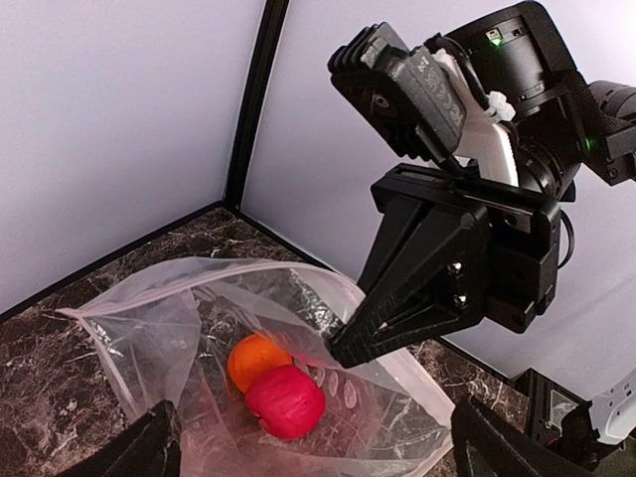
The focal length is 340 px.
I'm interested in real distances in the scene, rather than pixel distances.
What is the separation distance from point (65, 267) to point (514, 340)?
0.786 m

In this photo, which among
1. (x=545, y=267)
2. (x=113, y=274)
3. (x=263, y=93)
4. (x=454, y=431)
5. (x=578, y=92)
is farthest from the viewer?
(x=263, y=93)

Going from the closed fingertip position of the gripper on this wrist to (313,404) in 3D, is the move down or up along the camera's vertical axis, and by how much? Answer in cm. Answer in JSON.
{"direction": "down", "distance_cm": 10.3}

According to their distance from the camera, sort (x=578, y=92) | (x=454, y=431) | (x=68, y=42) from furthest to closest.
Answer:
(x=68, y=42) → (x=578, y=92) → (x=454, y=431)

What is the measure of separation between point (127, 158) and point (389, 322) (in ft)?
1.536

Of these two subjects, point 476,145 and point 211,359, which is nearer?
point 476,145

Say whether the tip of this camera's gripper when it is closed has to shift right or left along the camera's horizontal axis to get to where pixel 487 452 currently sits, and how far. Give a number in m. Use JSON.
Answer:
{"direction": "right", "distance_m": 0.044}

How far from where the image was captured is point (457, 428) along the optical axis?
3.43 inches

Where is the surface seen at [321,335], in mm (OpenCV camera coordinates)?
(5, 42, 145)

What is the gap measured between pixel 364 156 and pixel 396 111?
0.475 metres

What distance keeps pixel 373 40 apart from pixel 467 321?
134 mm

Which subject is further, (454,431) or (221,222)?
(221,222)

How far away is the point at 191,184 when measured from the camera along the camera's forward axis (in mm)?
622

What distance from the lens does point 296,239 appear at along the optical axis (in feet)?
2.370

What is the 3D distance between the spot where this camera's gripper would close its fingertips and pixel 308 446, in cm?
29.0

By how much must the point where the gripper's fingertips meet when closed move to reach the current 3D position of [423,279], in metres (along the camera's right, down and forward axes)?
(0.045, -0.037, 0.043)

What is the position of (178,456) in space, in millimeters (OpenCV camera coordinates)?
(-41, 68, 86)

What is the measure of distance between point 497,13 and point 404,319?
175 mm

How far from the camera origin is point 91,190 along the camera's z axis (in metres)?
0.428

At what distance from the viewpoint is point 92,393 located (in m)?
0.318

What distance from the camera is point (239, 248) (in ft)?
1.959

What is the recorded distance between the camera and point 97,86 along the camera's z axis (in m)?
0.354

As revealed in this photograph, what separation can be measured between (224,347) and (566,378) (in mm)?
641

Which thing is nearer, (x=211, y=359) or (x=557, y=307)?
(x=211, y=359)

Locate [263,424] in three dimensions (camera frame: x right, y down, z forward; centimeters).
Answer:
(-4.4, 17.7, 29.2)

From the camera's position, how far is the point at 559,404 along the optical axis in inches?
18.45

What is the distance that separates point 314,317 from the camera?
0.144m
